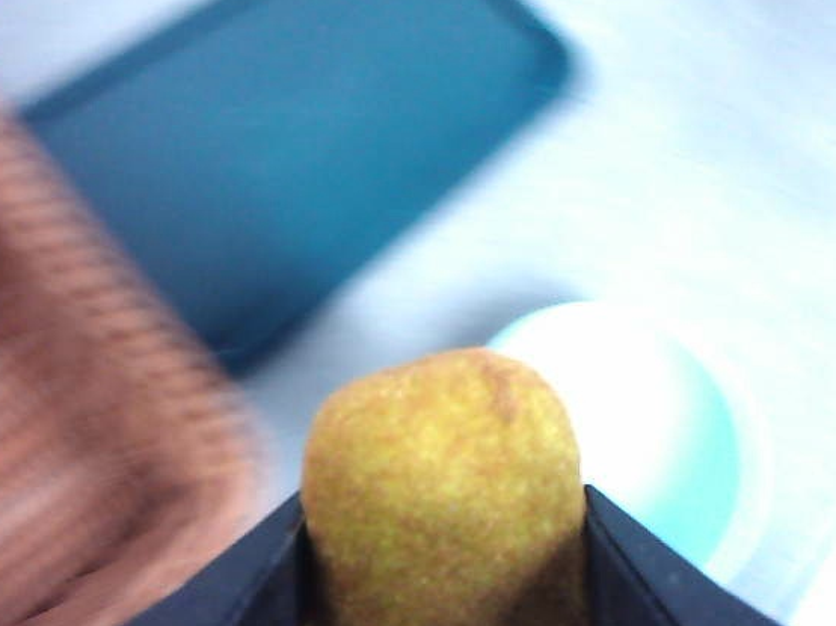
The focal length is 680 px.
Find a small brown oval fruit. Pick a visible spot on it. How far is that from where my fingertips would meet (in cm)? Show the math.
Where the fingertips would meet: at (454, 507), depth ≈ 12.3 cm
Small brown oval fruit: at (445, 501), depth ≈ 9.6 cm
Forward = object depth − fingertip depth = 9.6 − 12.3 = -2.7 cm
Right of the fingertips ≈ -0.1 cm
Down from the fingertips ≈ -0.7 cm
Total distance = √(forward² + right² + down²) = √((-2.7)² + (-0.1)² + (-0.7)²) = 2.8 cm
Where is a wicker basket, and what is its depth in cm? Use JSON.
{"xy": [107, 463], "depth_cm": 27.6}
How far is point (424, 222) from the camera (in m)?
0.34
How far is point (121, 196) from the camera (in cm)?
31.4
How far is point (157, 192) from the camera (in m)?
0.32
